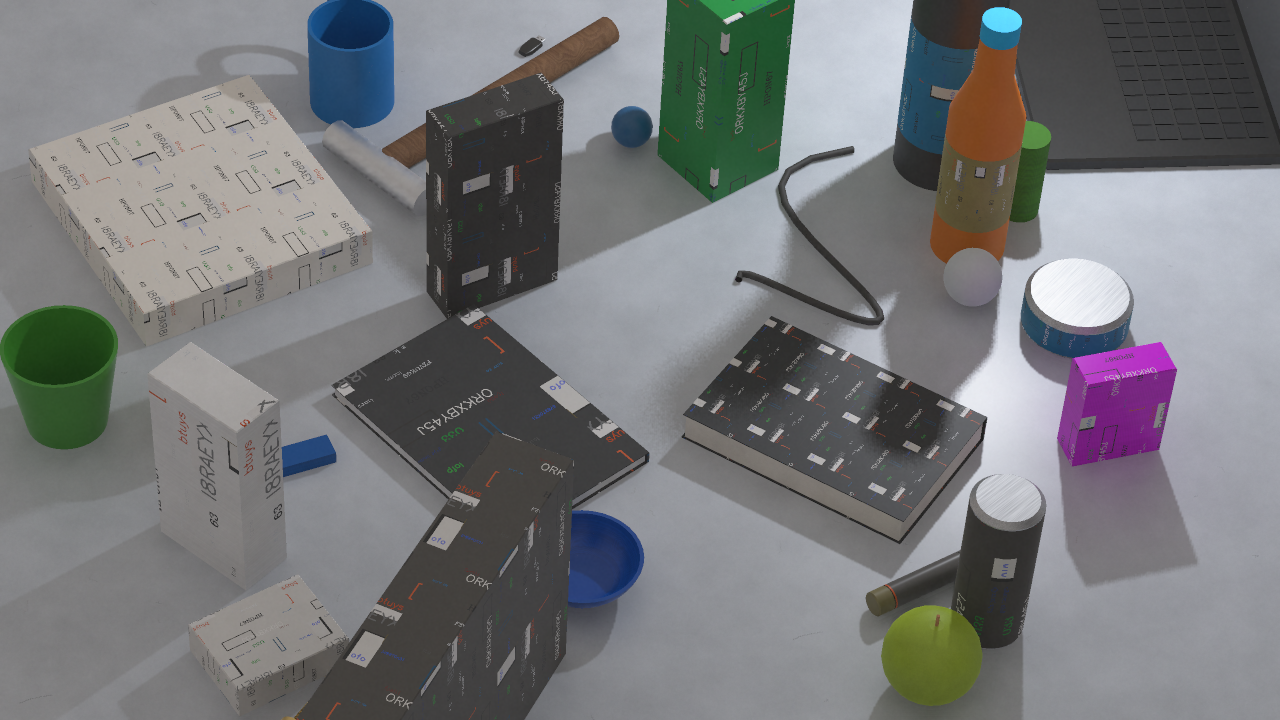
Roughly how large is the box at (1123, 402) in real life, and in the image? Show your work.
Actual size ≈ 8.1 cm
Edges: (1062, 414), (1171, 393)
Size in pixels = √((1171 - 1062)² + (414 - 393)²) = 111 px
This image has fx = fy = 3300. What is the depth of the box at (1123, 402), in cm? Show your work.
Depth = focal length × actual size / size in pixels = 3300 × 8.1 / 111 = 240.8 cm
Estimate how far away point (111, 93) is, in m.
2.734
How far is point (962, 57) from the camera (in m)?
2.593
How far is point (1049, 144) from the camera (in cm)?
262.4
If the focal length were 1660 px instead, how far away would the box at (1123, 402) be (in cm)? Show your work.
Depth = focal length × actual size / size in pixels = 1660 × 8.1 / 111 = 121.1 cm
